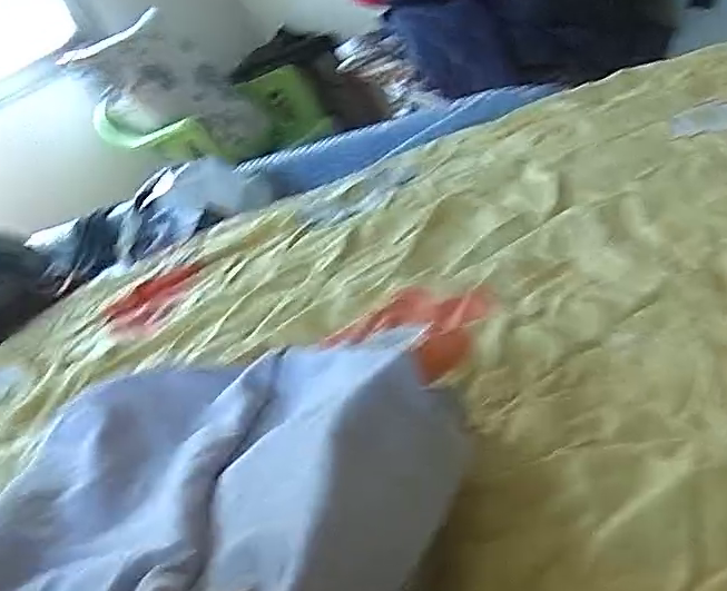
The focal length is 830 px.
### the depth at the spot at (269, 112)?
246.2cm

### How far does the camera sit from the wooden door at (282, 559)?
wooden door not found

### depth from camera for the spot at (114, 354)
55.2cm

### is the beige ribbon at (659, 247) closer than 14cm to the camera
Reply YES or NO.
can't see any beige ribbon

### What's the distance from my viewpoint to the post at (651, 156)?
no post visible

